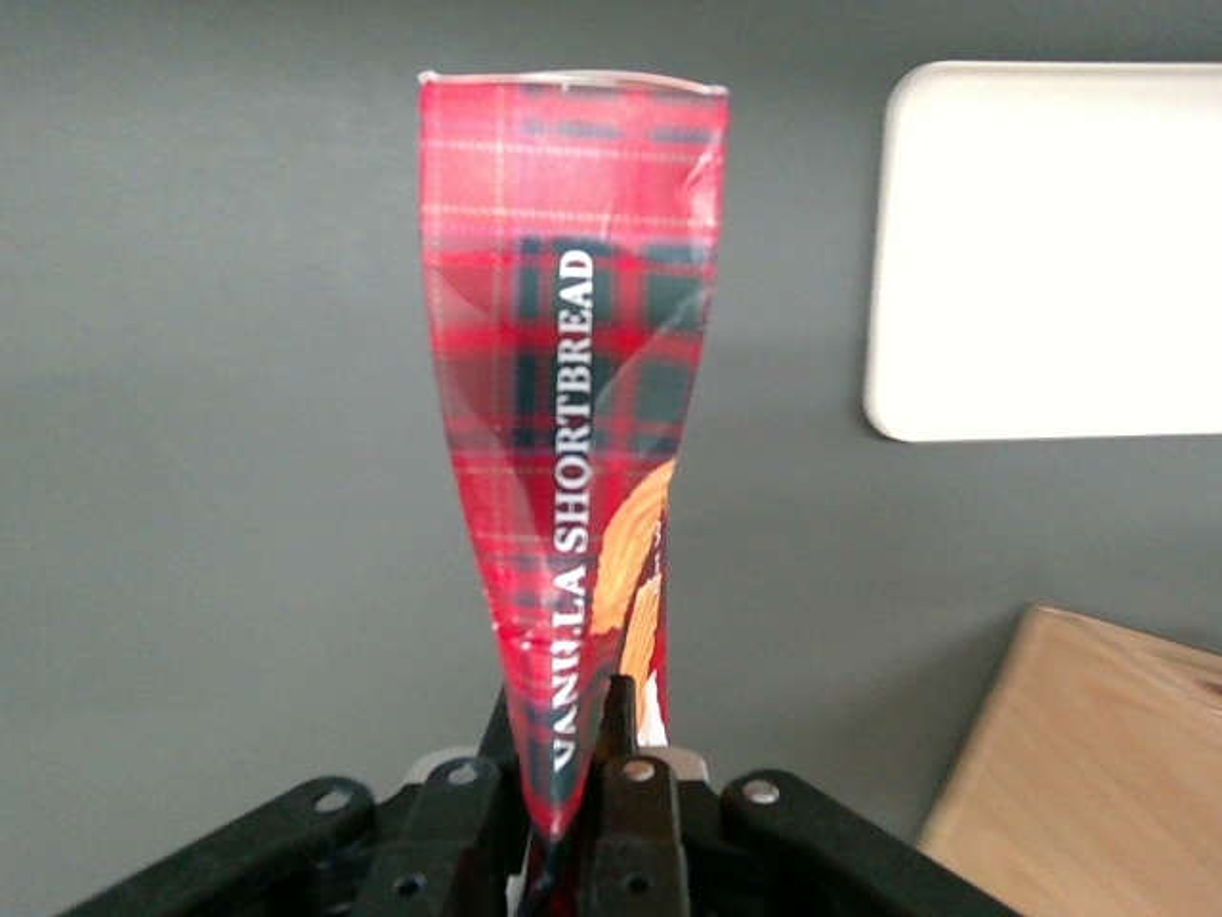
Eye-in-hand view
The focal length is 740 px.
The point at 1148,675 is four inches above the work surface.
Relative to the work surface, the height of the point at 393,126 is zero inches.
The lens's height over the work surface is twenty-one inches.
